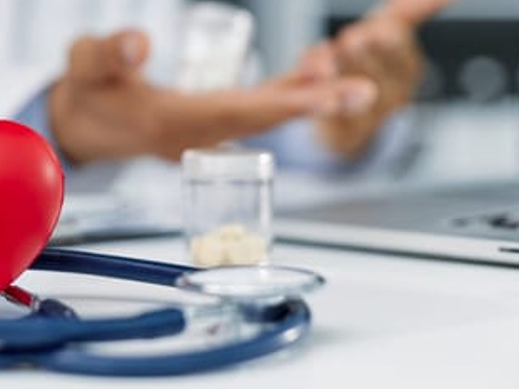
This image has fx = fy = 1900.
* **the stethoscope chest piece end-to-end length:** 5 centimetres
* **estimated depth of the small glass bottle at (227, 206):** 88 centimetres
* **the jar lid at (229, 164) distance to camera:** 87 centimetres
